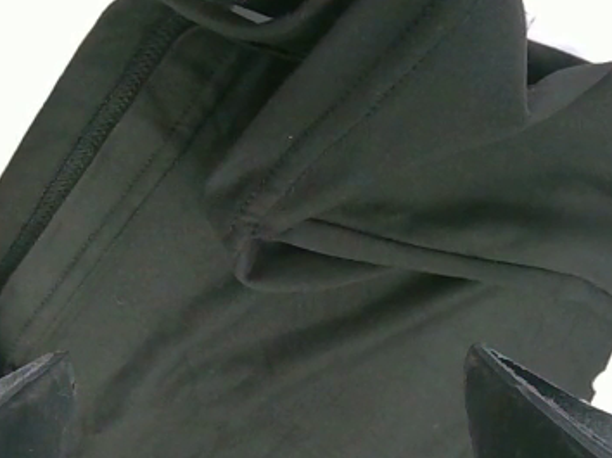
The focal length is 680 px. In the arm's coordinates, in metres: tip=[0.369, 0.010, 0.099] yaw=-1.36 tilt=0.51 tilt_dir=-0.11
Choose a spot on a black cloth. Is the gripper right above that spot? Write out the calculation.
Black cloth: pixel (267, 225)
Going straight down, the gripper lands at: (228, 255)
Gap right in the image ≈ 0.010 m
Gap up in the image ≈ 0.014 m
Image right, in the arm's axes = (cos(yaw), sin(yaw)) = (cos(-1.36), sin(-1.36)) = (0.209, -0.978)
Image up, in the arm's axes = (-sin(yaw), cos(yaw)) = (0.978, 0.209)
Move = gap right × image right + gap up × image up = 0.010 × (0.209, -0.978) + 0.014 × (0.978, 0.209) = (0.016, -0.007) m
Target = tip + move = (0.369, 0.010) + (0.016, -0.007) = (0.385, 0.003) m
Length of the move = √(0.016² + (-0.007)²) = 0.017 m
Lined up (within 0.02 m)? 0.017 < 0.02, so yes
